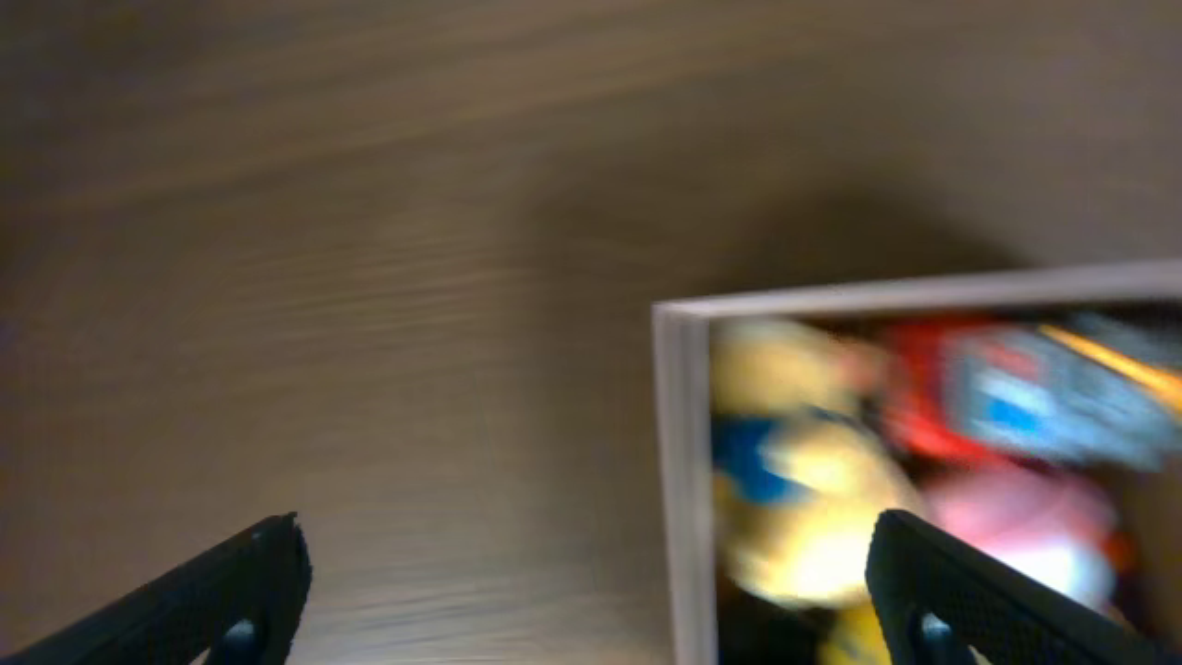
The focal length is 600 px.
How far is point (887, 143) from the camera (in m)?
0.288
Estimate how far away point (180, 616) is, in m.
0.067
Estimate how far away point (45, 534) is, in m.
0.359
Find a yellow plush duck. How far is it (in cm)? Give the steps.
Location: (809, 479)
Endpoints: (816, 331), (816, 604)
Size in pixels = 604 - 331 = 273 px
Real size ≈ 10.9 cm
Distance = focal length * real size / size in pixels = 600 * 10.9 / 273 = 24.0 cm
